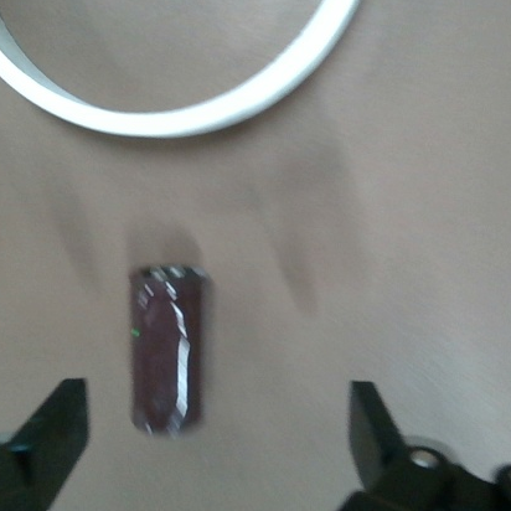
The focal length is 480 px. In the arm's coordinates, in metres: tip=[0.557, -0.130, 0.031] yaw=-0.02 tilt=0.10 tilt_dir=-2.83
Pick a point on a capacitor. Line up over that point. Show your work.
Capacitor: at (170, 349)
Going straight down, the gripper lands at: (233, 363)
Gap right in the image ~ -0.020 m
Gap up in the image ~ 0.015 m
Image right, in the arm's axes = (cos(yaw), sin(yaw)) = (cos(-0.02), sin(-0.02)) = (1.000, -0.020)
Image up, in the arm's axes = (-sin(yaw), cos(yaw)) = (0.020, 1.000)
Move = gap right * image right + gap up * image up = -0.020 * (1.000, -0.020) + 0.015 * (0.020, 1.000) = (-0.020, 0.015) m
New position = tip + move = (0.557, -0.130) + (-0.020, 0.015) = (0.537, -0.115) m
Length of the move = sqrt((-0.020)**2 + 0.015**2) = 0.025 m
Lined up already (within 0.02 m)? 0.025 >= 0.02, so no
